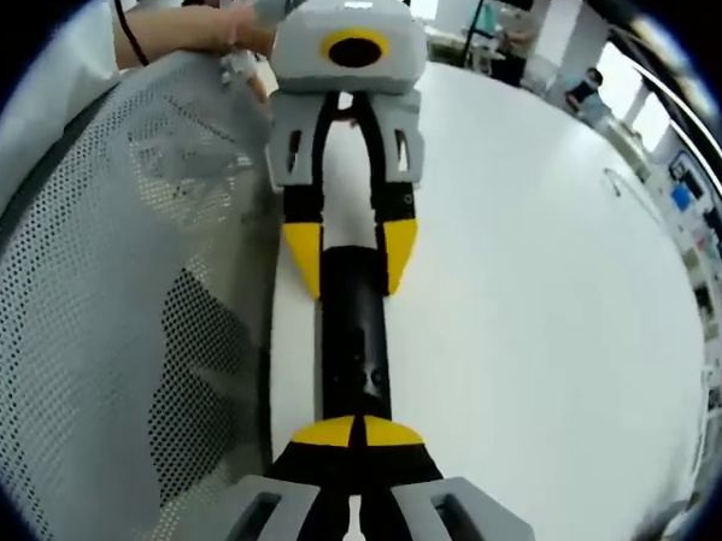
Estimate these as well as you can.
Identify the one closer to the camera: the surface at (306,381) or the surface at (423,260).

the surface at (306,381)

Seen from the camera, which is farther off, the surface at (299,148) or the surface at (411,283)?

the surface at (411,283)

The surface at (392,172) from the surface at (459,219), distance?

around 97 millimetres

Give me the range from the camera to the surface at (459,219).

around 211 millimetres

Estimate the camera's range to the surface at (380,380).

around 135 millimetres

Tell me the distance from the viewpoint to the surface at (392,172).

around 142 millimetres

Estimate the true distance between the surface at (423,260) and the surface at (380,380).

around 93 millimetres

